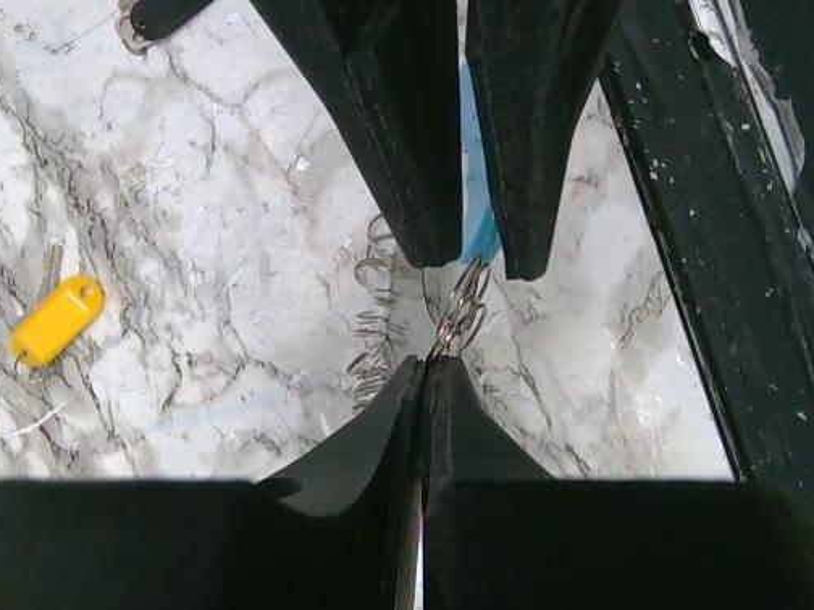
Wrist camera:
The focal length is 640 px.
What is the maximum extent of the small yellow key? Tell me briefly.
That's around 4.9 cm.
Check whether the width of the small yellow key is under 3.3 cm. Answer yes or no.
yes
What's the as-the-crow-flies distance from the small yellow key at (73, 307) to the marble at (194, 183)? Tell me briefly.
Close to 8.0 cm.
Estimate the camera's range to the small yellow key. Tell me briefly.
29.1 cm from the camera.
